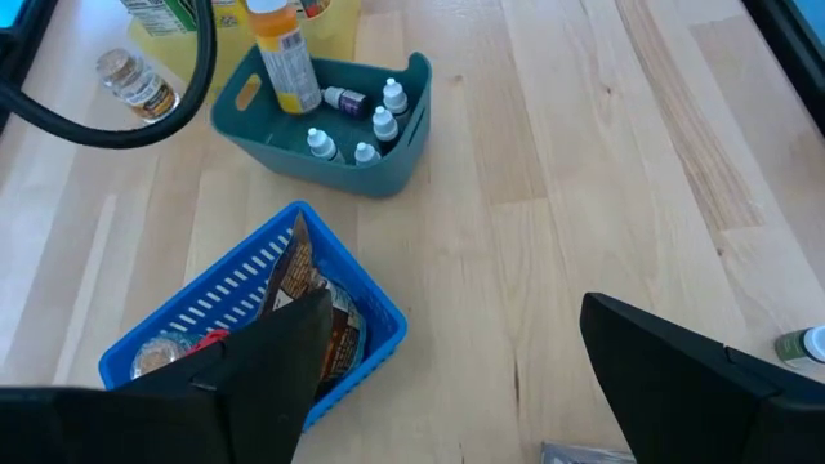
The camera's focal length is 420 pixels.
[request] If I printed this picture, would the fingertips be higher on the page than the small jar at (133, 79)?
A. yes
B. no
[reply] B.
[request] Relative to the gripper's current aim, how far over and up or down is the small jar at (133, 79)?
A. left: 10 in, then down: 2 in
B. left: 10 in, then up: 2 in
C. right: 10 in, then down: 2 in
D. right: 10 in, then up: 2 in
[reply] B.
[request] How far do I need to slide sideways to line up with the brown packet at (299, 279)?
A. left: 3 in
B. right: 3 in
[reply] A.
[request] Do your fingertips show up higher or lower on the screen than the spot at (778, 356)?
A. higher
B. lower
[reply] A.
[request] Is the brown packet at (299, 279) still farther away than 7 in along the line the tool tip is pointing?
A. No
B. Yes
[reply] A.
